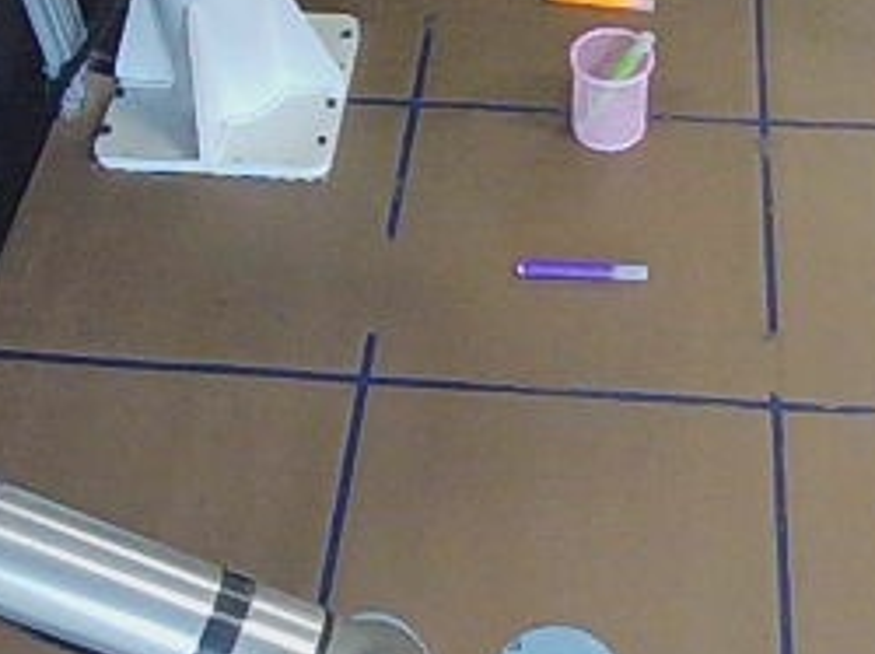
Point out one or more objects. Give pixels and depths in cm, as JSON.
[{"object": "purple highlighter pen", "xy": [593, 271], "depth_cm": 132.7}]
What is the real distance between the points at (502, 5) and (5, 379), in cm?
74.4
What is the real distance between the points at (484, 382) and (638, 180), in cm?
32.0
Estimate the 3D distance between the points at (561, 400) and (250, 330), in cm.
32.2
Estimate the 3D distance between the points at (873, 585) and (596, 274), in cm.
42.5
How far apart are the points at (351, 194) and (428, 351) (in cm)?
23.8
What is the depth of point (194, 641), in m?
0.779
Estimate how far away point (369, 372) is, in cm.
125.9
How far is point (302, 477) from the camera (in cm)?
118.9
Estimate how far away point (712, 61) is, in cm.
152.4
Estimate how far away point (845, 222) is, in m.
1.382
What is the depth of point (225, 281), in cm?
132.3
